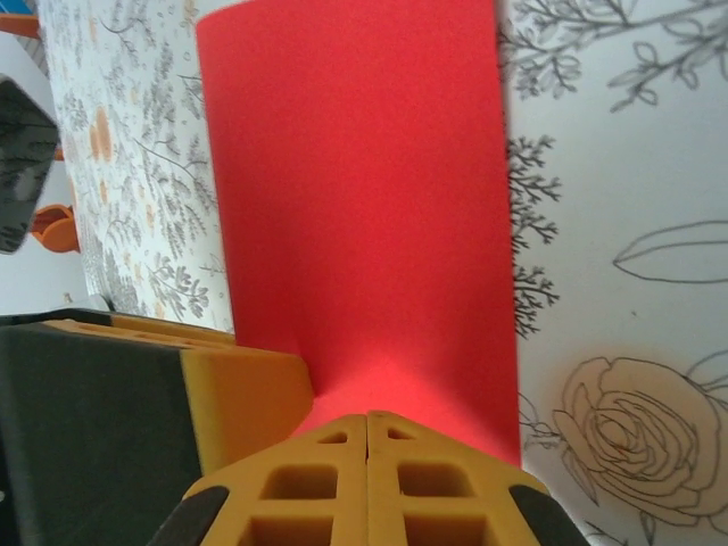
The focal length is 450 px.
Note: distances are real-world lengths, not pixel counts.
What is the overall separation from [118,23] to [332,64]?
0.215m

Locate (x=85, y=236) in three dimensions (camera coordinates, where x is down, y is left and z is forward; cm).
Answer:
(-3.8, 29.5, 47.0)

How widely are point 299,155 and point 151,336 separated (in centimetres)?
6.0

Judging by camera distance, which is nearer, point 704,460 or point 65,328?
point 704,460

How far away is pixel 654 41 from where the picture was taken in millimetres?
60

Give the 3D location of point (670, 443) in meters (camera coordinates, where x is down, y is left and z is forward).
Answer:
(0.026, -0.046, 0.067)

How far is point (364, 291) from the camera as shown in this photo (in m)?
0.108

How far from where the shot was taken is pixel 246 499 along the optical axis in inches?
2.41

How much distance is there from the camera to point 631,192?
0.066 m

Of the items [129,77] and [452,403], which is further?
[129,77]

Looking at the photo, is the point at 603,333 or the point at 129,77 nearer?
the point at 603,333

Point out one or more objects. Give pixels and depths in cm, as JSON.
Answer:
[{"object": "sheet", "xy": [354, 205], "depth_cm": 10.6}]

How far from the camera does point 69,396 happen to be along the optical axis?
0.086 metres

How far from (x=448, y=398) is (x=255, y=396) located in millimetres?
45

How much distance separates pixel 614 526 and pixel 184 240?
20.8 centimetres

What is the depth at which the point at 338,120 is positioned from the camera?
0.343 ft

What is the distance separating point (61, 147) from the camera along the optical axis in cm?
49.3

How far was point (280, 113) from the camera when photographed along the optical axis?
0.118m
